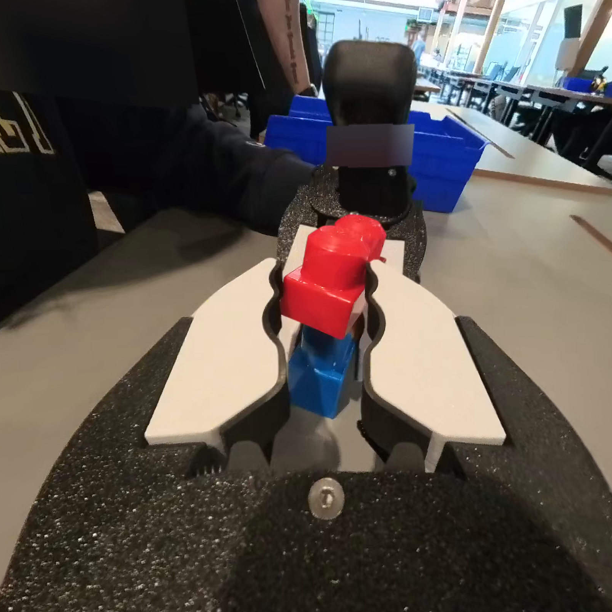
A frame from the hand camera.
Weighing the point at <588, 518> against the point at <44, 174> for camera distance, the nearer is the point at <588, 518>.
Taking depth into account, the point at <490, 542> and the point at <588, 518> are 2.0 cm apart.
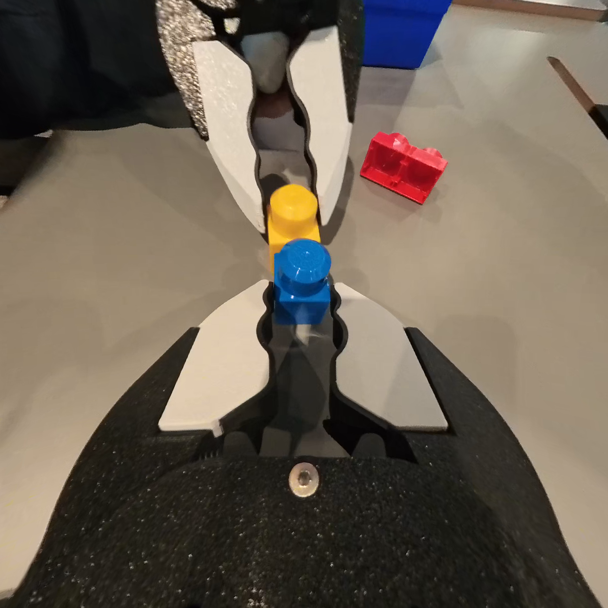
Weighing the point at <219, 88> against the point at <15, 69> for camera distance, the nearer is the point at <219, 88>.
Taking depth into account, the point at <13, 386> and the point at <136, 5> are 26.2 cm apart.
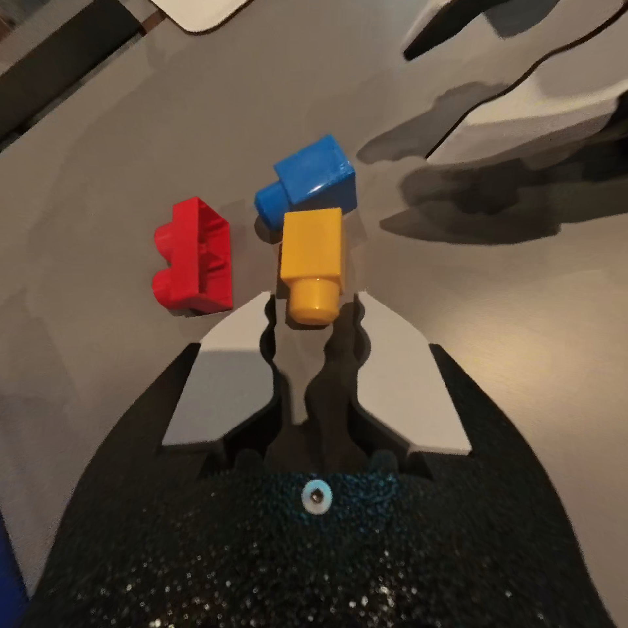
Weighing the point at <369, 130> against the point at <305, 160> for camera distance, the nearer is the point at <305, 160>.
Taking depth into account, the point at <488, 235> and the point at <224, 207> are 17.3 cm apart.
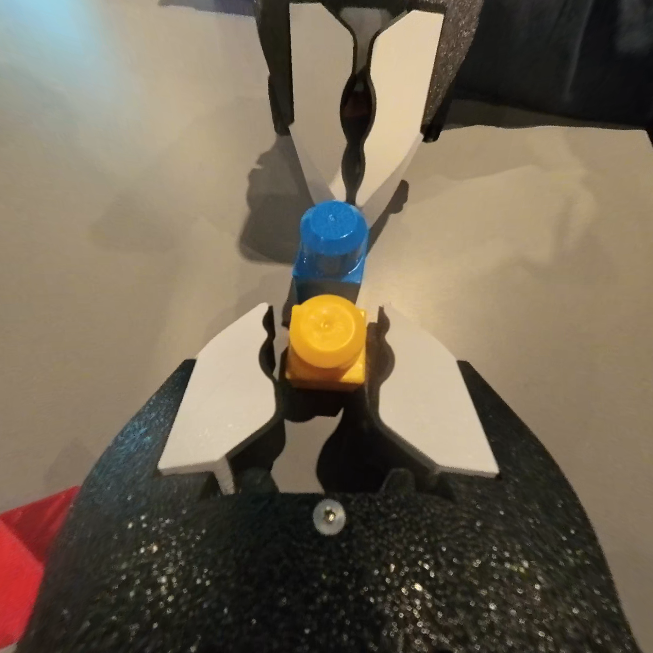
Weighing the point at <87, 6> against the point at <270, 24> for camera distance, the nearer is the point at <270, 24>.
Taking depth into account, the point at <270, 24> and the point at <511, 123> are 19.2 cm apart.
